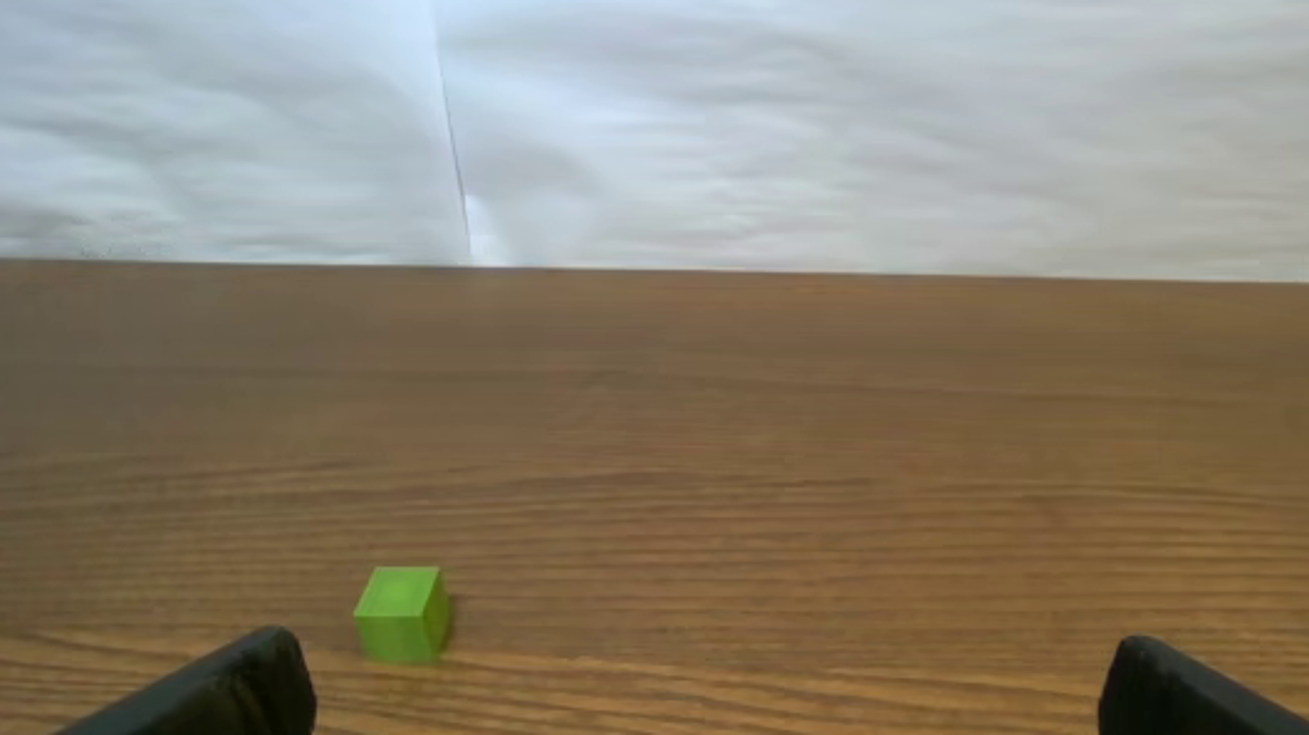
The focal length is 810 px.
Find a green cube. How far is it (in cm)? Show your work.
Location: (404, 607)
Edge pixels: (355, 614), (449, 614)
Apparent span = 449 - 355 = 94 px
True span ≈ 3.5 cm
Distance from the camera = focal length · true span / apparent span = 810 · 3.5 / 94 = 30.2 cm
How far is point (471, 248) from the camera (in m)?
0.642
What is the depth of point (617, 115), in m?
0.575
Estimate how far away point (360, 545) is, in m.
0.376
